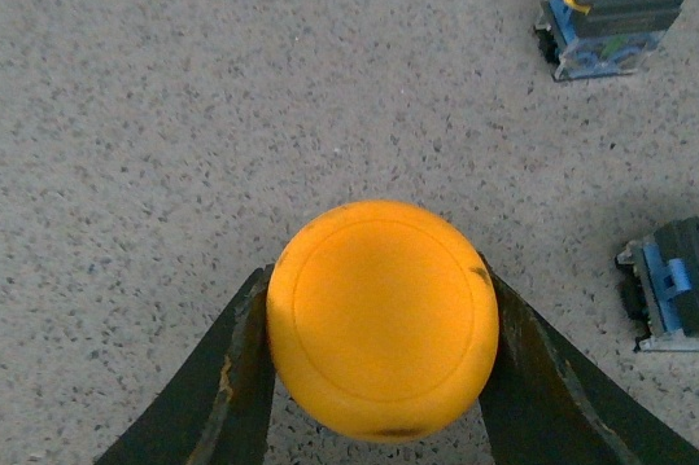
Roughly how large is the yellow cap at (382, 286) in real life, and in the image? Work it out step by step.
Physical span ≈ 3.8 cm
Edge pixels: (382, 201), (382, 441)
Span in pixels = 441 − 201 = 240 px
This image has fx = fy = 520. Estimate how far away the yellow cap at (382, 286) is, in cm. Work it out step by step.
Distance = focal length × physical span ÷ span in pixels = 520 × 3.8 ÷ 240 = 8.2 cm
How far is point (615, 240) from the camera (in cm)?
16.7
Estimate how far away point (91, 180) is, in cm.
18.7
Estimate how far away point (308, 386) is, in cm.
8.0
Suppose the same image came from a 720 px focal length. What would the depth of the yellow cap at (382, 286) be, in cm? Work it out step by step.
Distance = focal length × physical span ÷ span in pixels = 720 × 3.8 ÷ 240 = 11.4 cm
